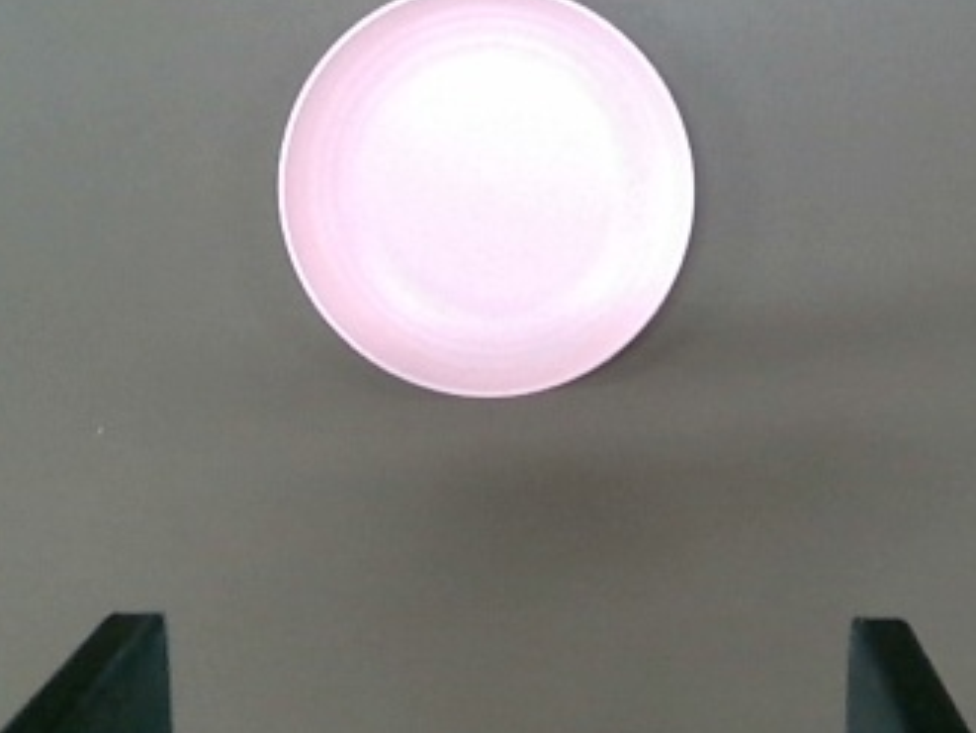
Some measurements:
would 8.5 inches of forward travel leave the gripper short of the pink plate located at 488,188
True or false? True.
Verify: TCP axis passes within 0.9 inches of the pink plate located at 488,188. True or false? False.
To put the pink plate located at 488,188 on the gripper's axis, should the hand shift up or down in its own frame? Up.
